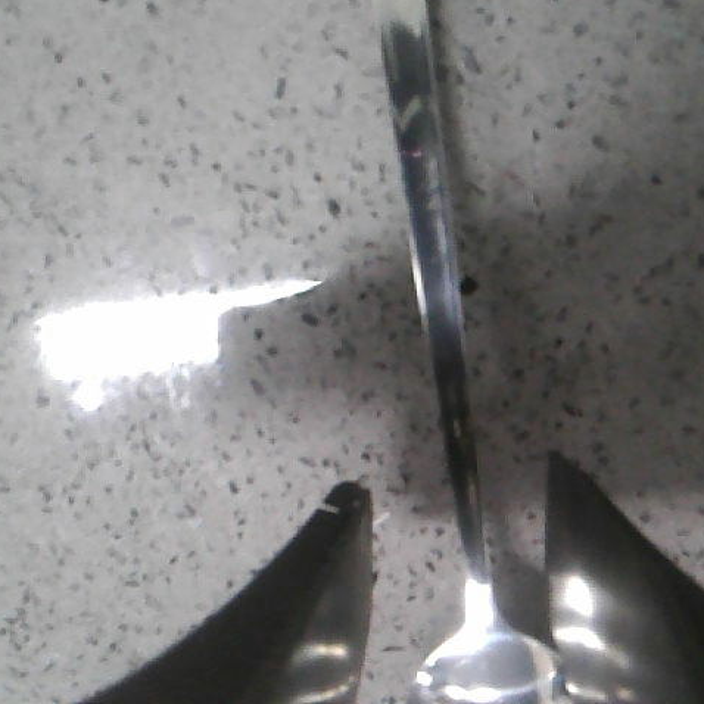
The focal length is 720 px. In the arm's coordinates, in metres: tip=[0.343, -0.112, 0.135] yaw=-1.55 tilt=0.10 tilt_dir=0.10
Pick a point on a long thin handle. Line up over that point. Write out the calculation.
Long thin handle: pixel (429, 233)
Going straight down, the gripper lands at: (467, 468)
Gap right in the picture ~ -0.005 m
Gap up in the picture ~ 0.045 m
Picture right, in the arm's axes = (cos(yaw), sin(yaw)) = (cos(-1.55), sin(-1.55)) = (0.021, -1.000)
Picture up, in the arm's axes = (-sin(yaw), cos(yaw)) = (1.000, 0.021)
Move = gap right * picture right + gap up * picture up = -0.005 * (0.021, -1.000) + 0.045 * (1.000, 0.021) = (0.045, 0.006) m
Target = tip + move = (0.343, -0.112) + (0.045, 0.006) = (0.388, -0.106) m
Distance to move = sqrt(0.045**2 + 0.006**2) = 0.045 m
Already lined up (within 0.02 m)? 0.045 >= 0.02, so no
